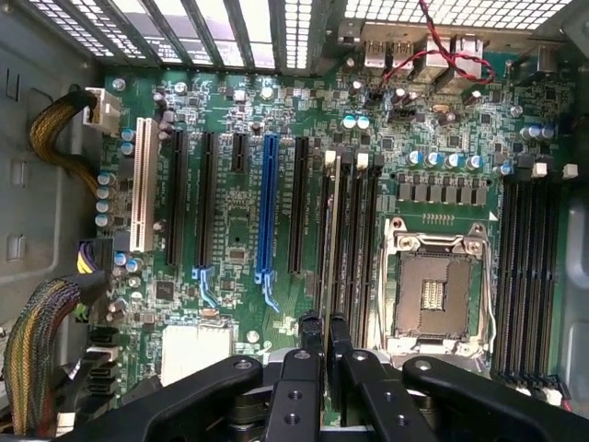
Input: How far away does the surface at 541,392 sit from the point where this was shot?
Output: 0.235 metres
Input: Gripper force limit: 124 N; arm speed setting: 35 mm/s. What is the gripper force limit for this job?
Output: 124 N
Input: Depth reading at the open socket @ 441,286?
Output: 0.248 metres
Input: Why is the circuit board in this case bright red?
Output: The circuit board is actually green, not red.
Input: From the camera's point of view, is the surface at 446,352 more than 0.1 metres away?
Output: Yes
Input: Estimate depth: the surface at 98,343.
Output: 0.241 metres
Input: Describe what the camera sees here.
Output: The photo shows a green computer motherboard inside a metal case, with expansion slots, memory slots and a processor socket. Bundles of cables come in along the left side. A black gripper reaches in from the bottom edge, with its jaws near the middle of the board.
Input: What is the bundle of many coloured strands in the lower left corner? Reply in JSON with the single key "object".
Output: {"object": "cable bundle"}
